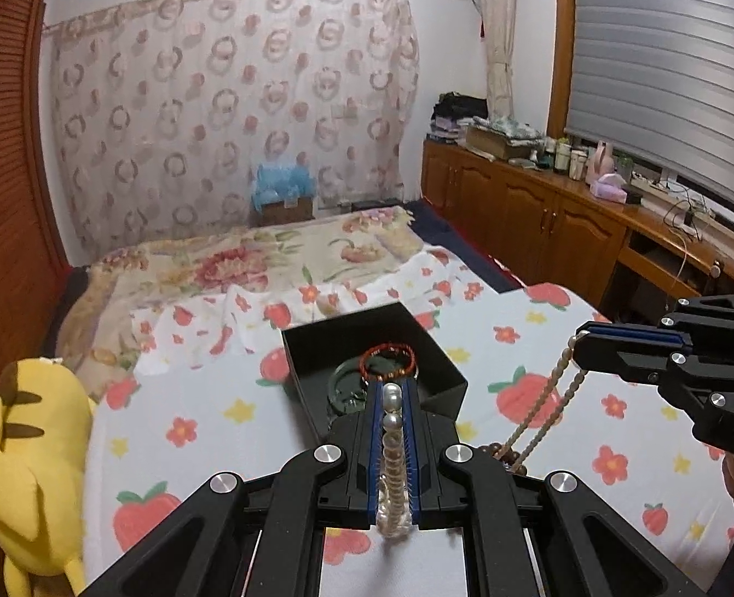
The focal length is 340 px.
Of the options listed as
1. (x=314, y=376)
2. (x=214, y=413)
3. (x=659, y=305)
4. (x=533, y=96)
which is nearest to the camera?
(x=214, y=413)

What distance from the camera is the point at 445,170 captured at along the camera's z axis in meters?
2.036

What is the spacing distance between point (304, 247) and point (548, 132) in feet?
5.190

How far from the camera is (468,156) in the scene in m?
1.793

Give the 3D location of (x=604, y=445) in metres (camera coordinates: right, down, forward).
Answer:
(0.233, 0.147, 0.250)

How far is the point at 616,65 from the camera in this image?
3.563ft

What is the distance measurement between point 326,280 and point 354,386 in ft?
2.463

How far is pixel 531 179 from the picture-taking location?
1.410 meters

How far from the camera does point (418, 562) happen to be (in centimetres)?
18.7

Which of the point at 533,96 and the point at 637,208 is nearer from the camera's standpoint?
the point at 637,208

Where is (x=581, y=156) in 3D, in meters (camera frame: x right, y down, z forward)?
(1.079, -0.736, 1.355)

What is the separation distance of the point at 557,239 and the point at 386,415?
5.096 ft

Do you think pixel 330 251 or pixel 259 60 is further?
pixel 259 60

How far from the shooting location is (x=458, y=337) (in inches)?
15.45

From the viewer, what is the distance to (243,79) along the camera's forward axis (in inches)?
60.42

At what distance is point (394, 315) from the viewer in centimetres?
35.4

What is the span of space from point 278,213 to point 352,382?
5.410ft

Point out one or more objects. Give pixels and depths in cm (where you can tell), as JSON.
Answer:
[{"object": "thin beige bead necklace", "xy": [549, 403]}, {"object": "strawberry-print tablecloth", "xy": [185, 408], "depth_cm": 29.9}, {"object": "white pearl necklace", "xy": [392, 458]}, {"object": "black box", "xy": [437, 365], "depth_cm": 30.1}, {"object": "red braided bracelet", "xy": [388, 362]}]
